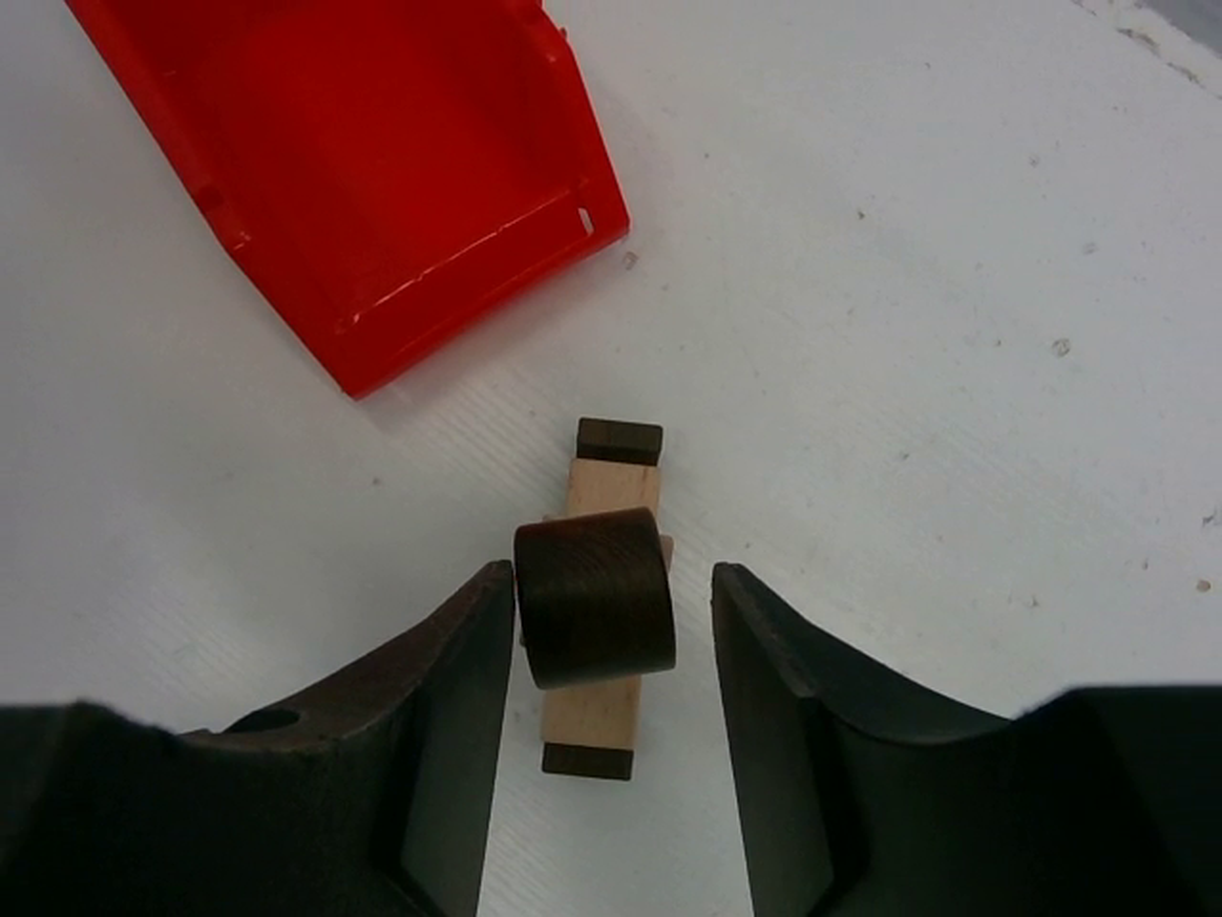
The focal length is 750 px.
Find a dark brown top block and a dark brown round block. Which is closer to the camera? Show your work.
Dark brown top block: at (608, 440), depth ≈ 25.9 cm
Dark brown round block: at (596, 612), depth ≈ 14.6 cm
Comparison: 14.6 < 25.9
Closer to the camera: dark brown round block
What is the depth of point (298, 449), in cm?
26.9
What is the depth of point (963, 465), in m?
0.281
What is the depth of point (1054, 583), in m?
0.277
